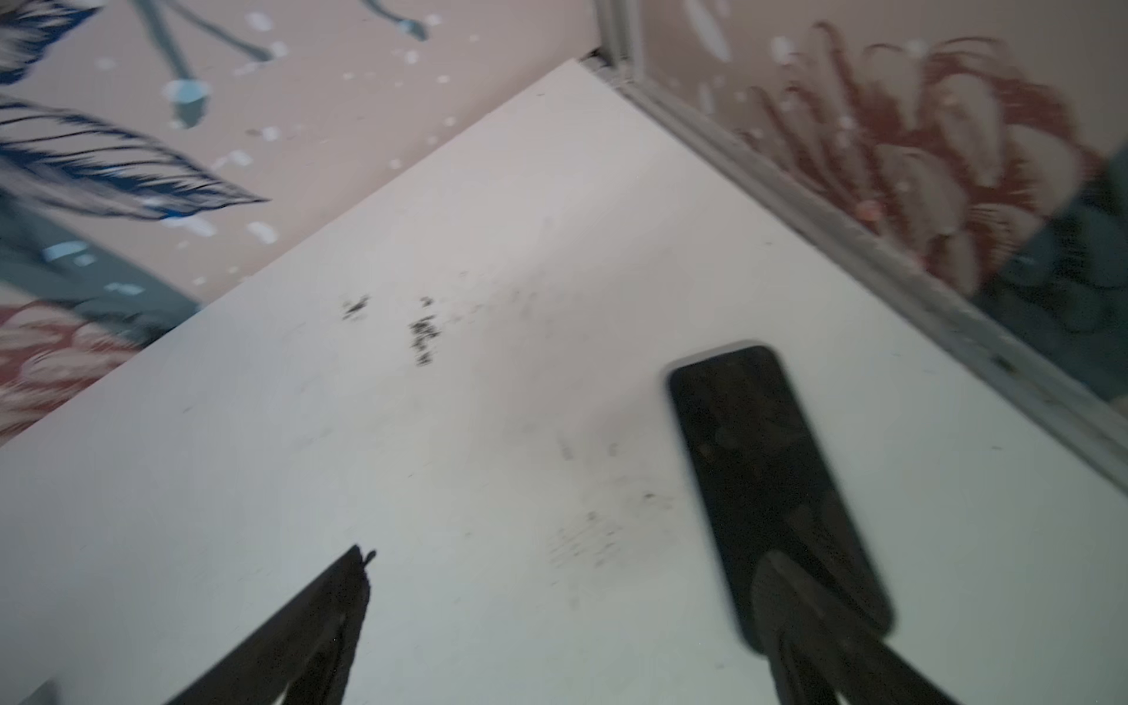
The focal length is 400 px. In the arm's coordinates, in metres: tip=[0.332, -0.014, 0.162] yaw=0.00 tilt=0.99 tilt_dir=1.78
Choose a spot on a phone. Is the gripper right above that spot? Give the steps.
Phone: pixel (765, 483)
Going straight down, the gripper lands at: (640, 573)
Offset right in the image ~ 0.074 m
Offset up in the image ~ 0.041 m
Image right, in the arm's axes = (cos(yaw), sin(yaw)) = (cos(0.00), sin(0.00)) = (1.000, 0.000)
Image up, in the arm's axes = (-sin(yaw), cos(yaw)) = (0.000, 1.000)
Move = offset right * image right + offset up * image up = 0.074 * (1.000, 0.000) + 0.041 * (0.000, 1.000) = (0.074, 0.041) m
Target = tip + move = (0.332, -0.014) + (0.074, 0.041) = (0.406, 0.027) m
Length of the move = sqrt(0.074**2 + 0.041**2) = 0.085 m
Lined up (within 0.02 m)? 0.085 >= 0.02, so no
